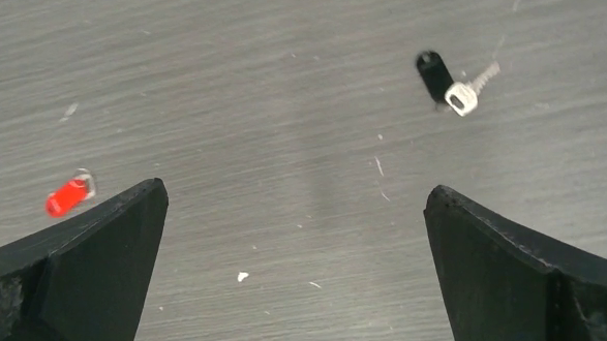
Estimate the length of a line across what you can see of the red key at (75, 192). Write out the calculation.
True span: about 5.7 cm
Edges: (49, 214), (92, 178)
Span in the image = sqrt((92 - 49)^2 + (214 - 178)^2) = 56 px
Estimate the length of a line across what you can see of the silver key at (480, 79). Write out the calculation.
True span: about 5.3 cm
Edges: (452, 107), (497, 63)
Span in the image = sqrt((497 - 452)^2 + (107 - 63)^2) = 63 px
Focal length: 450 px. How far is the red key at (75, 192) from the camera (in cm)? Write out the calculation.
Distance from the camera = focal length * true span / span in the image = 450 * 5.7 / 56 = 45.8 cm
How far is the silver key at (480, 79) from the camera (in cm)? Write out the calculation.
Distance from the camera = focal length * true span / span in the image = 450 * 5.3 / 63 = 37.9 cm
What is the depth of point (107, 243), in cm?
10.6
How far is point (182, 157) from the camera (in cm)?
41.8
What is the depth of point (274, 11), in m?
0.418
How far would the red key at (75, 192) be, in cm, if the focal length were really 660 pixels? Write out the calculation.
Distance from the camera = focal length * true span / span in the image = 660 * 5.7 / 56 = 67.2 cm
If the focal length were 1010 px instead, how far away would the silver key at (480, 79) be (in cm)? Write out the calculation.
Distance from the camera = focal length * true span / span in the image = 1010 * 5.3 / 63 = 85.0 cm
